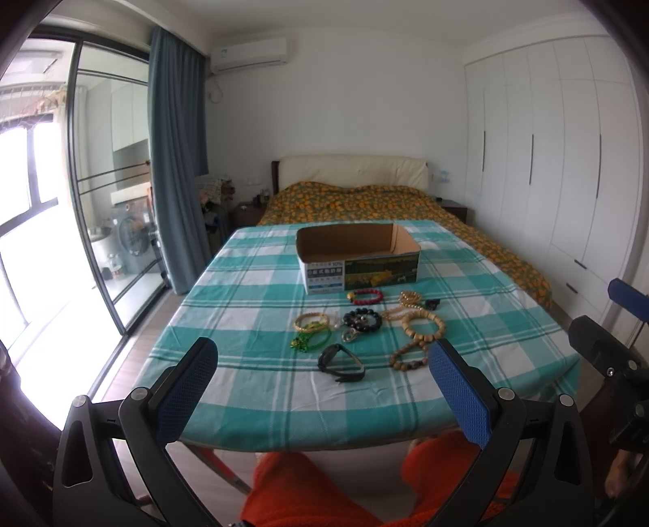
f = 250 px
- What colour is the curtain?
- Blue-grey
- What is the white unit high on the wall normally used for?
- Cooling or heating the air
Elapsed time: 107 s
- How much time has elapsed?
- 107 s
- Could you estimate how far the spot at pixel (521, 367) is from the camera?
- 12.5 inches.
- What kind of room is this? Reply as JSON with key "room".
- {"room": "bedroom"}
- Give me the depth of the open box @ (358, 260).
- 21.5 inches.
